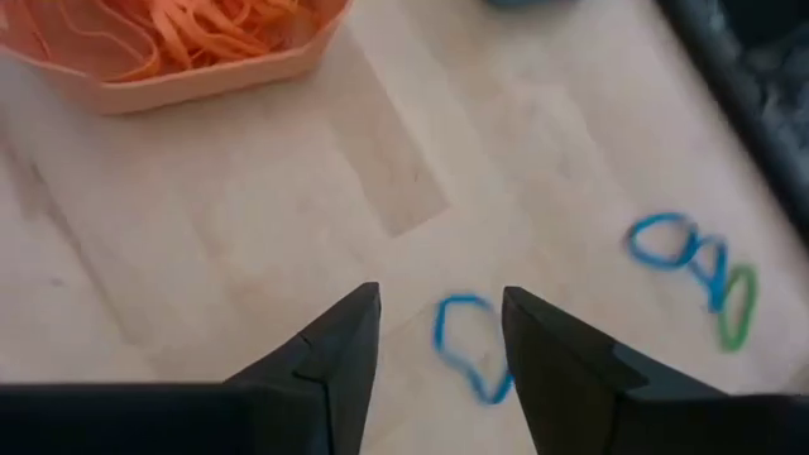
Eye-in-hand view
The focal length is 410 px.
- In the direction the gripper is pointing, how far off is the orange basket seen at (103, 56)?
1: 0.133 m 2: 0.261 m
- 1
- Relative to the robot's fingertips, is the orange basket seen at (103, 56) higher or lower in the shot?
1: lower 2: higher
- 2
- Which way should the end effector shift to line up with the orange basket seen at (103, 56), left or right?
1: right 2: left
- 2
